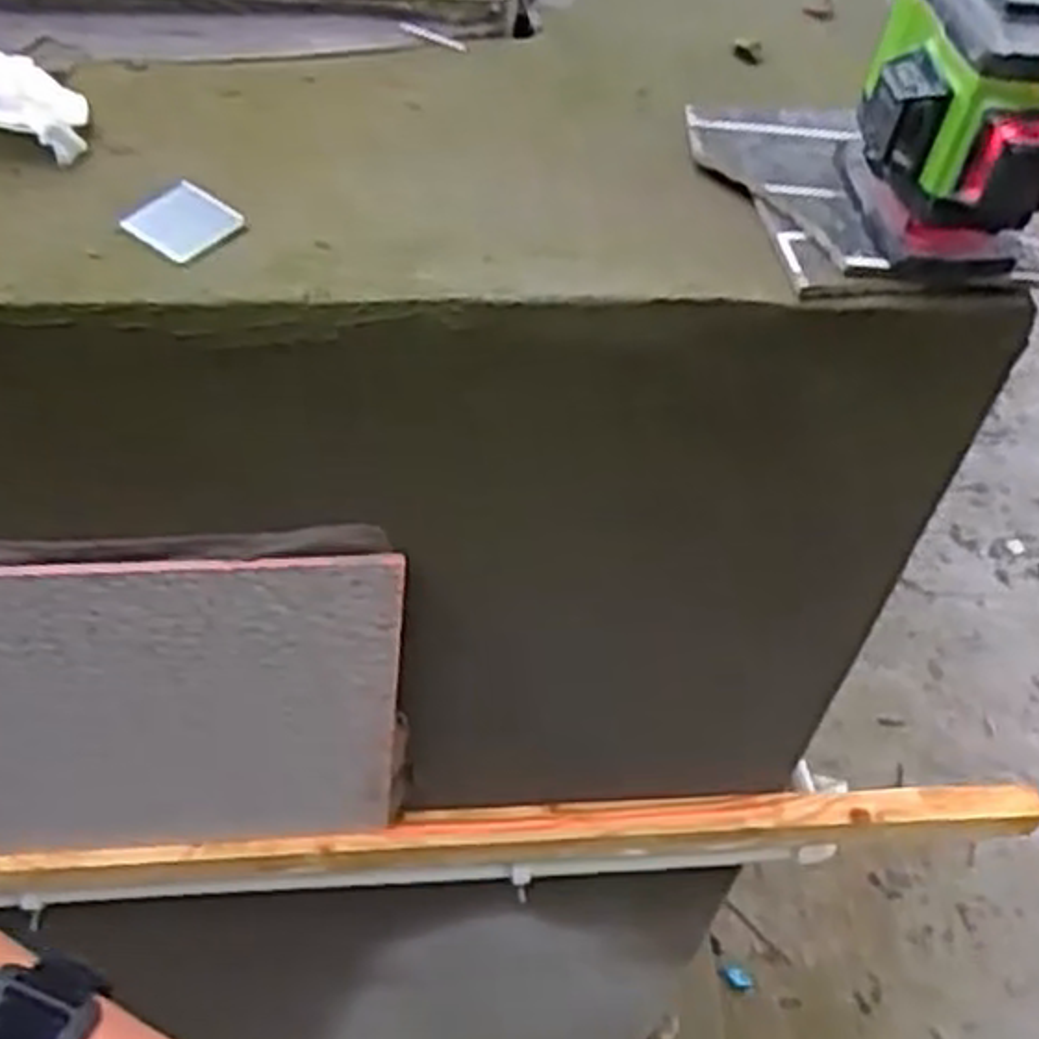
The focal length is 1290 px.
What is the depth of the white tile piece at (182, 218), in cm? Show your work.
Opposite edges: (119, 222), (246, 224)
Physical size ≈ 6.1 cm
Apparent size = √((246 − 119)² + (224 − 222)²) = 127 px
Distance = focal length × physical size ÷ apparent size = 1290 × 6.1 ÷ 127 = 62.0 cm
